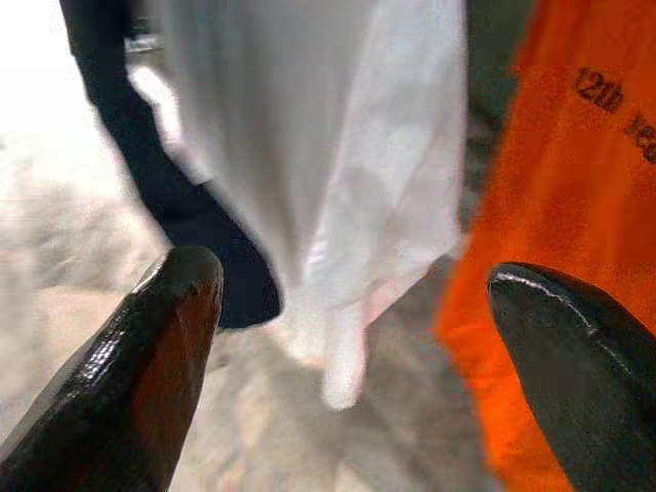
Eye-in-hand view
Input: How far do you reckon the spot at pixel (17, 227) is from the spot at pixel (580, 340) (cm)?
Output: 112.6
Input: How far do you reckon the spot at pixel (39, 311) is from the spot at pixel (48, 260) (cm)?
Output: 11.2
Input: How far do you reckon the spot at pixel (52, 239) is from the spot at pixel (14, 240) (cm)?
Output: 8.2
